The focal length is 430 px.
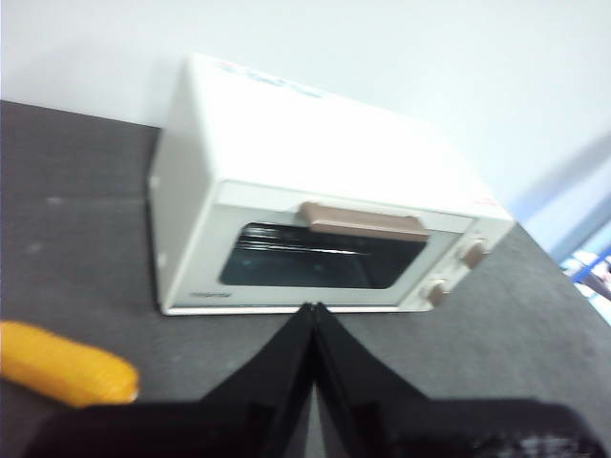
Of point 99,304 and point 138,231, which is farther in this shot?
point 138,231

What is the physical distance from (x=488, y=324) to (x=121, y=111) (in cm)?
64.6

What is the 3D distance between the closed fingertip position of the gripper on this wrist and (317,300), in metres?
0.379

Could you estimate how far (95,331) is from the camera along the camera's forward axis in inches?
16.04

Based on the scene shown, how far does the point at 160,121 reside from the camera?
2.227ft

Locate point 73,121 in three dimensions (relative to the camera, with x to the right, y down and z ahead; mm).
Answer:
(-336, -152, 613)

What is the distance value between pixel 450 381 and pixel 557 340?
0.962ft

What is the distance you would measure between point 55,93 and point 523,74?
0.845 m

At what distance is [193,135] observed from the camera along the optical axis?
1.234 ft

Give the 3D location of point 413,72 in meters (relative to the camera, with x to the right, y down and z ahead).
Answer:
(0.182, -0.285, 0.786)

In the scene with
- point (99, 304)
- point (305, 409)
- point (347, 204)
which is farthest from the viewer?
point (99, 304)

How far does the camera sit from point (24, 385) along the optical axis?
1.144ft

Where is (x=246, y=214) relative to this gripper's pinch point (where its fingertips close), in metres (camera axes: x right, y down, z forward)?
(-0.055, -0.042, 0.234)

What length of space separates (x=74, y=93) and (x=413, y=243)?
502 mm

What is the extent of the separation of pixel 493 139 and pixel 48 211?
903 millimetres

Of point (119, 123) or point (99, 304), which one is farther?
point (119, 123)

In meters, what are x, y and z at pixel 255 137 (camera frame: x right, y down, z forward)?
(-0.050, -0.080, 0.378)

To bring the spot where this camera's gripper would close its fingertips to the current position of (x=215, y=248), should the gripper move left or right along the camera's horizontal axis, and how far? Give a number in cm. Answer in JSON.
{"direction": "left", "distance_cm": 8.6}

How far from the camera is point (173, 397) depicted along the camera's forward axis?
393 millimetres

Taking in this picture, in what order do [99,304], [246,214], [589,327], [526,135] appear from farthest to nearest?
[526,135], [589,327], [99,304], [246,214]

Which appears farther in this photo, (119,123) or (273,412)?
(119,123)

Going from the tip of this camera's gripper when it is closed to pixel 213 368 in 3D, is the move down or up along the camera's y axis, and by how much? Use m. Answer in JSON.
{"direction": "down", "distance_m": 0.108}

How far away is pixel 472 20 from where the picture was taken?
2.461 ft

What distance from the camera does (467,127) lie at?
3.104 ft

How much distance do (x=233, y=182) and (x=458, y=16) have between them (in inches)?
23.82

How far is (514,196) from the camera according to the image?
48.33 inches

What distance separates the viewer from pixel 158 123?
680 mm
